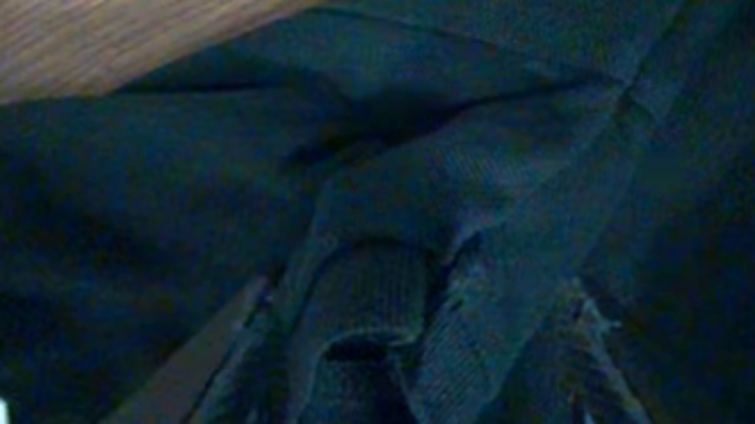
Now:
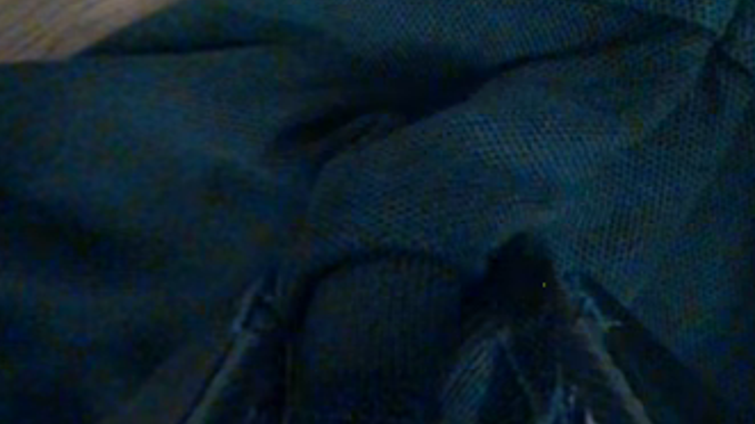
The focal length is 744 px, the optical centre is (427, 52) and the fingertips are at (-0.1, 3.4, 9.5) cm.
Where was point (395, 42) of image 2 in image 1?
[381, 85]
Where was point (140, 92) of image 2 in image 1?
[169, 123]
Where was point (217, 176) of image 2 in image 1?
[235, 192]
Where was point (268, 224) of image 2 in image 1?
[274, 230]
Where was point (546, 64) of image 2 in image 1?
[497, 104]
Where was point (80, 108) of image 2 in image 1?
[118, 136]
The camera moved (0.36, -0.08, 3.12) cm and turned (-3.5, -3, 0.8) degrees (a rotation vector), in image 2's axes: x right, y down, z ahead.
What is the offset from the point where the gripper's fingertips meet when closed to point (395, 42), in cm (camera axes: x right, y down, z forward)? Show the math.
In image 1: (381, 85)
Lens distortion: small
Corrected for the turn = (381, 85) rotated by (3.5, 3, -0.8) degrees = (420, 40)
Disparity in x = 420 - 395 = 25 px
Pixels from centre = 420 - 427 = -7 px
Depth = (focal length · move right - pixels from centre · move ahead) / disparity = (744 · 0.36 - (-7) · 3.12) / 25 = (267.84 - (-21.84)) / 25 = 289.68 / 25 = 11.6 cm
Right of the camera = (x - centre x) · depth / focal length = (395 - 427) · 11.6 / 744 = -0.5 cm
Down from the camera = (y - centre y) · depth / focal length = (42 - 52) · 11.6 / 744 = -0.2 cm
From the fingertips = (right, down, depth) - fingertips = (-0.5, -0.2, 11.6) - (-0.1, 3.4, 9.5) = (-0.4, -3.6, 2.1) cm
Would the fingertips close on that exact spot? no
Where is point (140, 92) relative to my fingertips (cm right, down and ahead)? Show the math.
In image 1: (169, 123)
Lens distortion: small
Corrected for the turn = (169, 123) rotated by (3.5, 3, -0.8) degrees = (214, 80)
Disparity in x = 214 - 140 = 74 px
Pixels from centre = 214 - 427 = -213 px
Depth = (focal length · move right - pixels from centre · move ahead) / disparity = (744 · 0.36 - (-213) · 3.12) / 74 = (267.84 - (-664.56)) / 74 = 932.4 / 74 = 12.6 cm
Right of the camera = (x - centre x) · depth / focal length = (140 - 427) · 12.6 / 744 = -4.9 cm
Down from the camera = (y - centre y) · depth / focal length = (92 - 52) · 12.6 / 744 = 0.7 cm
From the fingertips = (right, down, depth) - fingertips = (-4.9, 0.7, 12.6) - (-0.1, 3.4, 9.5) = (-4.8, -2.7, 3.1) cm
Would the fingertips close on that exact spot? no
